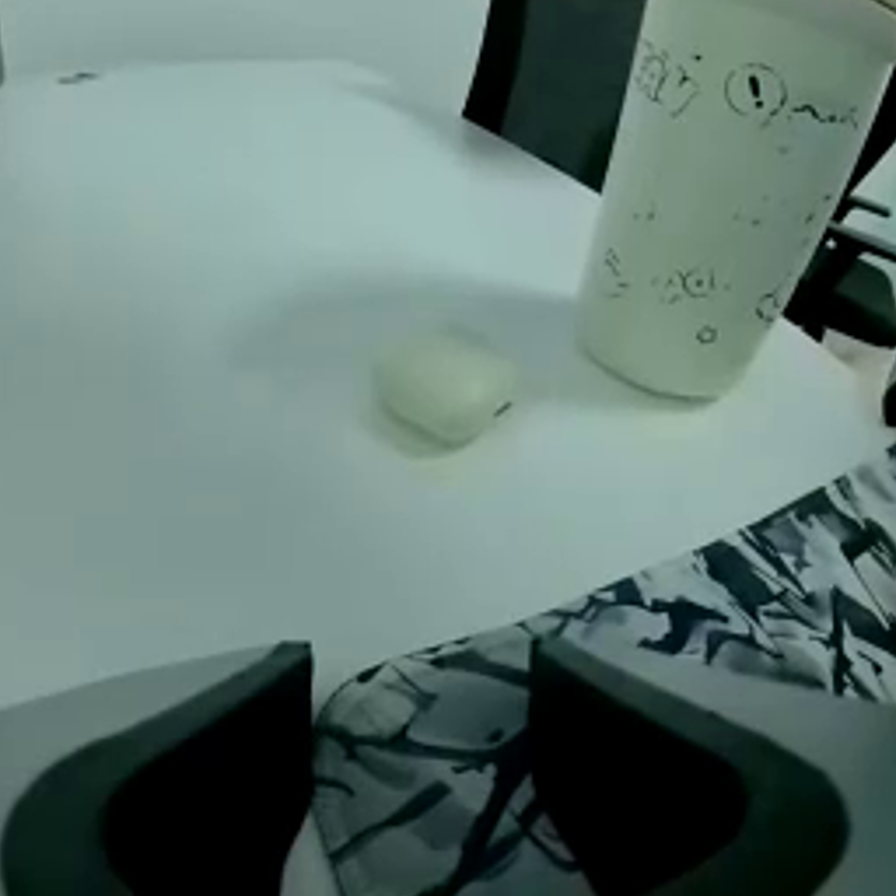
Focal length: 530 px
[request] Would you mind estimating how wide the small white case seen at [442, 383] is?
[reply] about 4.3 centimetres
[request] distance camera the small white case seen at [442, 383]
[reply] about 16.5 centimetres
